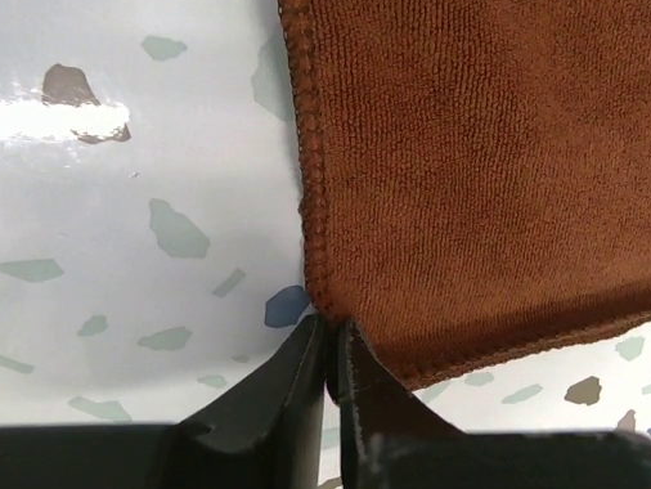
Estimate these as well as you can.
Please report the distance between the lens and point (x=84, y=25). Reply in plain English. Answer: I'd say 104 millimeters.
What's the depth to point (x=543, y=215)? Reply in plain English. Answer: Roughly 146 millimeters from the viewpoint.
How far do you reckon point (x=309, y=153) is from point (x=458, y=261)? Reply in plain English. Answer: Straight line: 57 millimeters.
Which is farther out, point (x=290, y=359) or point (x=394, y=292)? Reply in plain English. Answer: The more distant is point (x=394, y=292).
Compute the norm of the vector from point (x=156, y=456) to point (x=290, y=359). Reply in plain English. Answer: I'd say 74 millimeters.
